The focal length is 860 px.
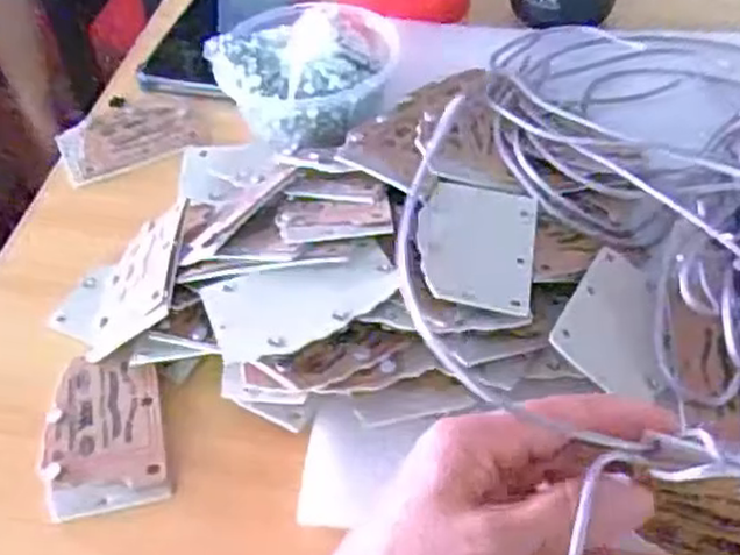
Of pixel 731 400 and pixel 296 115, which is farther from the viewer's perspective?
pixel 296 115

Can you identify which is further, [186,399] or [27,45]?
[27,45]

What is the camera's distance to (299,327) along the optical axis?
37.1 centimetres

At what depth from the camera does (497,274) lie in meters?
0.40

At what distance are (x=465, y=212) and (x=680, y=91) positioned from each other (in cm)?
19.6

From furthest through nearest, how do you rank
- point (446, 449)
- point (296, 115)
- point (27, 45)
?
point (27, 45), point (296, 115), point (446, 449)

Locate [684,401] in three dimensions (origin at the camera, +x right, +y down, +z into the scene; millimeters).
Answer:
(138, 55, 380)

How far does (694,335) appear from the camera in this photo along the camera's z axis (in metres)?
0.40

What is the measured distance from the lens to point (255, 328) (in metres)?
0.38

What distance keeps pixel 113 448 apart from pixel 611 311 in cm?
23.6

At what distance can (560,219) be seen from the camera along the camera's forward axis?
43.8 centimetres

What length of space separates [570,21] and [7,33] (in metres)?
1.10

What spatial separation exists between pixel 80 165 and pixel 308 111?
147 millimetres

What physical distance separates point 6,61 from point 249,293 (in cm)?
121.8

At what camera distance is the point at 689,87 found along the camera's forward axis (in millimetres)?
535

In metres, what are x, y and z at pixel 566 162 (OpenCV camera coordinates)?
(0.104, -0.061, 0.462)

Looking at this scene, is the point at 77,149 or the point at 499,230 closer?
the point at 499,230

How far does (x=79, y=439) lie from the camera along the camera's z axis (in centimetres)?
39.3

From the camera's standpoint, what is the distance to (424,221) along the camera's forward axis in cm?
41.9

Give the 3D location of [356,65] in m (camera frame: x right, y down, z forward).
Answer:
(-0.008, -0.124, 0.506)

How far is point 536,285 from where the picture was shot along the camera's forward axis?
409 mm

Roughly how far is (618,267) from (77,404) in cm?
26.9

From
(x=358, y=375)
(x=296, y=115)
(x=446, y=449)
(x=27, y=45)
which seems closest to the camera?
(x=446, y=449)
